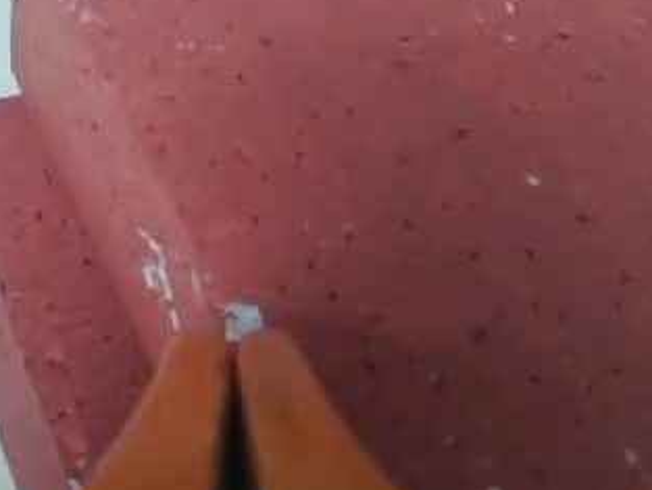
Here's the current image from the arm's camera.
A string stretched from the surface at (76, 338) to the surface at (88, 340) would measure 0.2 cm.
The surface at (55, 292) sits 18.6 cm from the camera.
The camera is separated from the surface at (88, 340) by 18.5 cm.
From the look of it, the surface at (192, 482) is 8.5 cm from the camera.
Checking the surface at (15, 90) against the surface at (76, 338), the farther from the camera turns out to be the surface at (15, 90).
Measured from the camera, the surface at (1, 357) is 19.5 cm away.
The distance between the camera and the surface at (1, 257) comes out to 18.4 cm.
